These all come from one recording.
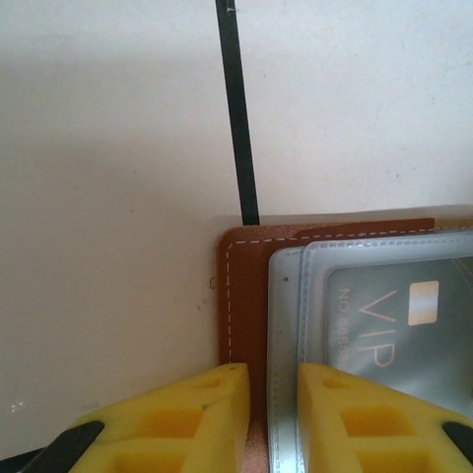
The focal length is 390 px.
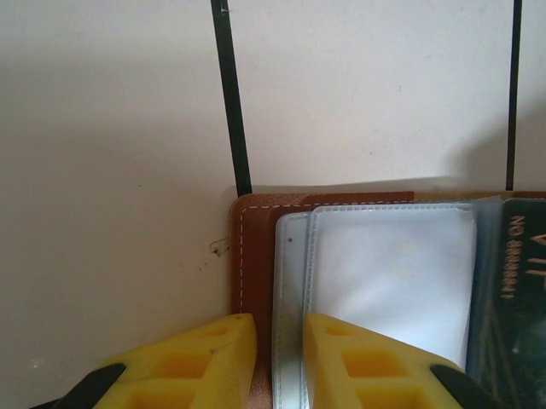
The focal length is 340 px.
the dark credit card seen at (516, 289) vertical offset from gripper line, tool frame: 6 millimetres up
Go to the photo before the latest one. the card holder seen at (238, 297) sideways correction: 7 millimetres to the left
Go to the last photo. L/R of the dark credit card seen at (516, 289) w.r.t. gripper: Right
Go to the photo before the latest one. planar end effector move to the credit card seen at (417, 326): 37 millimetres to the right, 9 millimetres up
